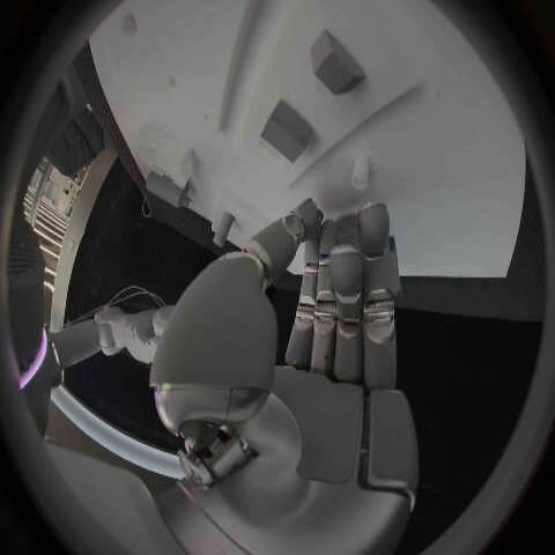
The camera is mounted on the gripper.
1. Which is closer to the camera if you compare the spot at pixel (345, 130) and the spot at pixel (215, 163)? Answer in a sentence.
Of the spot at pixel (345, 130) and the spot at pixel (215, 163), the camera is closer to the spot at pixel (345, 130).
2. What depth would a depth sensor at the camera report for the spot at pixel (408, 354)? Answer in a sentence.
The camera depth at the spot at pixel (408, 354) is 424 mm.
3. What's the distance from my viewpoint to the spot at pixel (213, 187)? Answer in a sentence.
Seen from the camera, the spot at pixel (213, 187) lies at a depth of 173 mm.
4. Which has more distance from the camera: the spot at pixel (200, 220) or the spot at pixel (214, 149)? Answer in a sentence.
Ranking the spot at pixel (214, 149) and the spot at pixel (200, 220) by depth, the farther comes out as the spot at pixel (200, 220).
